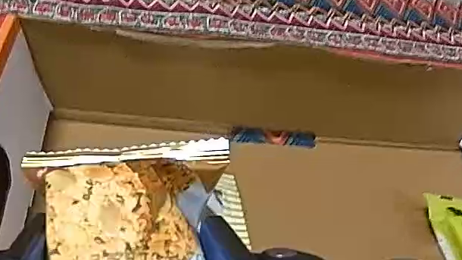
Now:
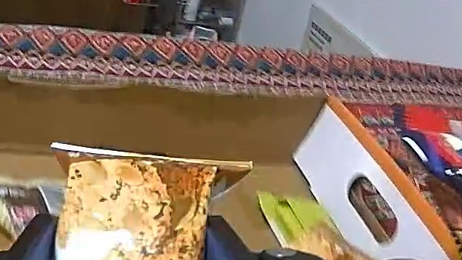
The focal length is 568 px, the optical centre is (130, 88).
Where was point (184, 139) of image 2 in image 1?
[339, 116]
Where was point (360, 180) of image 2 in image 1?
out of view
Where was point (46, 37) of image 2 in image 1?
out of view
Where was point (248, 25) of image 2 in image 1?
out of view
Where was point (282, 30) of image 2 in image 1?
out of view
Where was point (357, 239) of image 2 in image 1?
out of view
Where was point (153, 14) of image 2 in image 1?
out of view
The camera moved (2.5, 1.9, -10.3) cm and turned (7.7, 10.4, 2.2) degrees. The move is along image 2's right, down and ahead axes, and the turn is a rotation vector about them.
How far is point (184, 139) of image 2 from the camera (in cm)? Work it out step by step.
In image 1: (339, 116)
Lens distortion: too large to triangulate
Depth ≈ 45.8 cm
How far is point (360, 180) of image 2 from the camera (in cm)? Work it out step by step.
In image 1: out of view, so can't triangulate
Depth ≈ 40.0 cm
